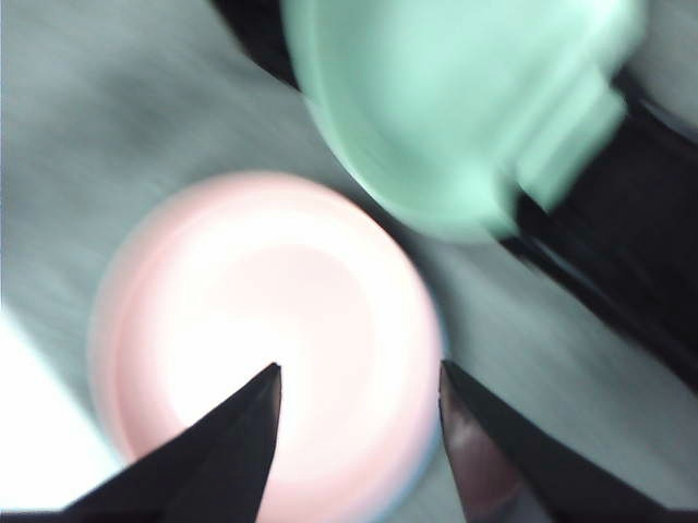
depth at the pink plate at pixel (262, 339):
310 mm
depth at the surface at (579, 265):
267 mm
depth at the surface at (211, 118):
364 mm
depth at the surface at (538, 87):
278 mm
